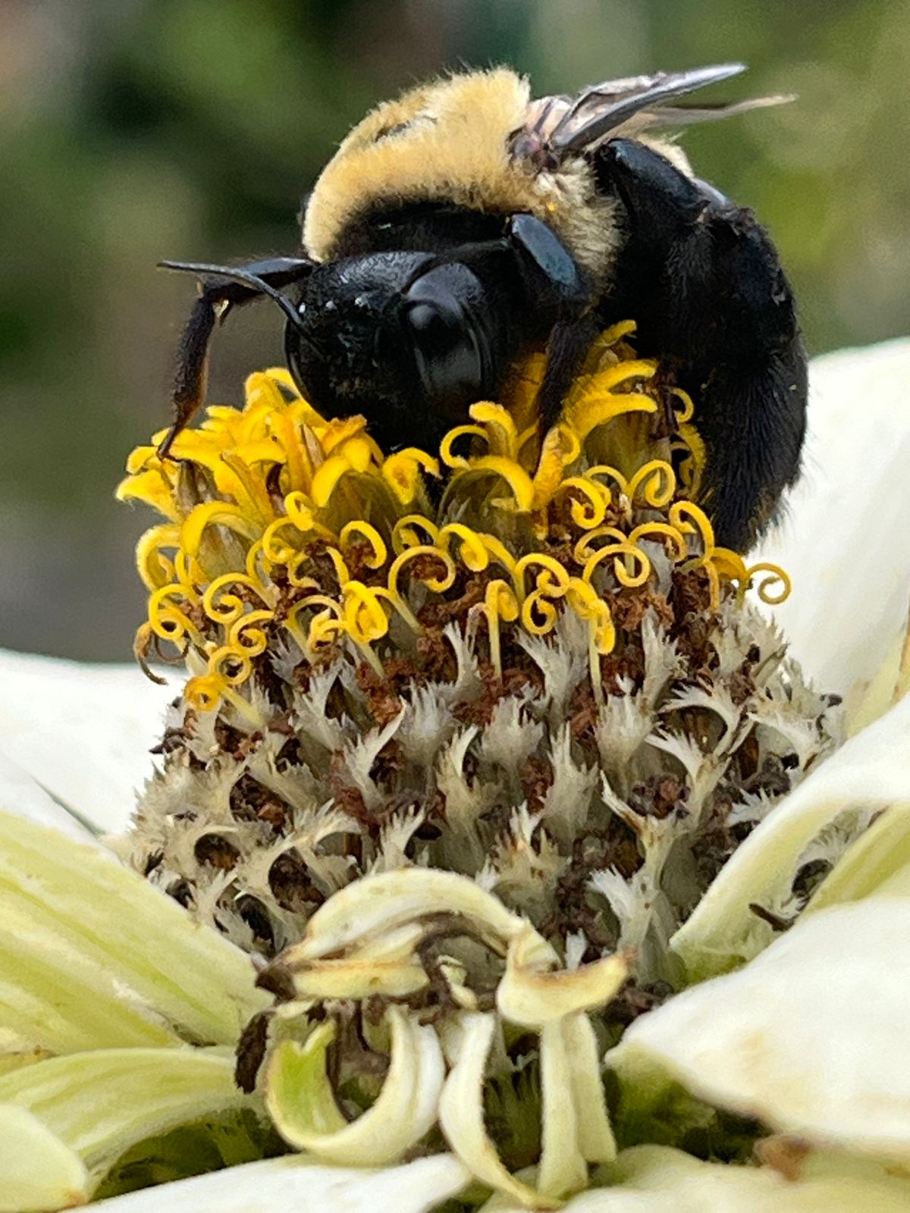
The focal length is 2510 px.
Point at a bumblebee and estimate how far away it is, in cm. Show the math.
Location: (529, 273)
Edges: (165, 264), (792, 307)
Size in pixels = sqrt((792 - 165)^2 + (307 - 264)^2) = 628 px
Real size: about 1.9 cm
Depth = focal length * real size / size in pixels = 2510 * 1.9 / 628 = 7.6 cm
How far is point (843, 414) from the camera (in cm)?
10.2
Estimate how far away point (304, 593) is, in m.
0.078
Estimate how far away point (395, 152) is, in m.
0.076
